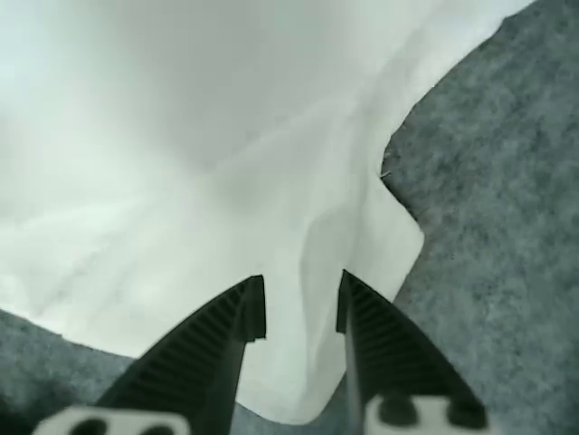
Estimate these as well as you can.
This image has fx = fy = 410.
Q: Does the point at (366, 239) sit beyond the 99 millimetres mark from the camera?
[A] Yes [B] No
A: [A] Yes
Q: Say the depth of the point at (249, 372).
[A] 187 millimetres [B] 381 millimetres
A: [A] 187 millimetres
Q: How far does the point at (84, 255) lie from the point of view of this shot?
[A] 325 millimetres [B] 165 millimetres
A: [B] 165 millimetres
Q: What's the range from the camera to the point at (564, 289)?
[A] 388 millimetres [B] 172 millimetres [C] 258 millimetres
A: [B] 172 millimetres
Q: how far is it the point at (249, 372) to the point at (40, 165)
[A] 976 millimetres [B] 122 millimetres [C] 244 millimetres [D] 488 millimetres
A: [B] 122 millimetres
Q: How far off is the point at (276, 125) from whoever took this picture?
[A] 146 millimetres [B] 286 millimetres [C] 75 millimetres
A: [A] 146 millimetres
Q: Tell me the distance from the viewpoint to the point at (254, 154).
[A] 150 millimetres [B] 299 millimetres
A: [A] 150 millimetres
